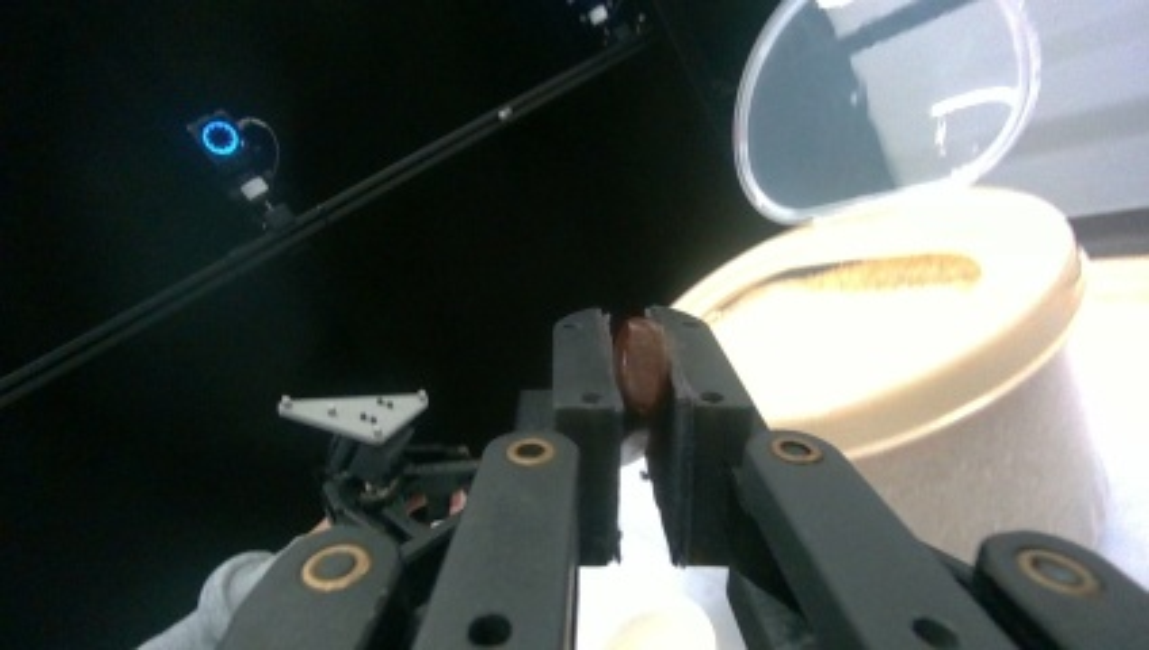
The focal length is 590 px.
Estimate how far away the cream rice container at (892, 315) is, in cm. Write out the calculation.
Physical size ≈ 19.3 cm
Edges: (680, 299), (1082, 260)
Size in pixels = sqrt((1082 - 680)^2 + (299 - 260)^2) = 404 px
Depth = focal length * physical size / size in pixels = 590 * 19.3 / 404 = 28.2 cm
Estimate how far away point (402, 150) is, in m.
1.164
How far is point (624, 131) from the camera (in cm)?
138.2
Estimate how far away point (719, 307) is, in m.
0.353
